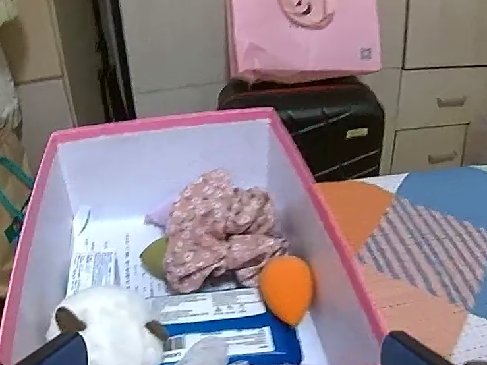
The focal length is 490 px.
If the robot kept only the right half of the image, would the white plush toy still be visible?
no
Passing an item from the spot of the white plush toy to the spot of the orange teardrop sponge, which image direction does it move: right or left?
right
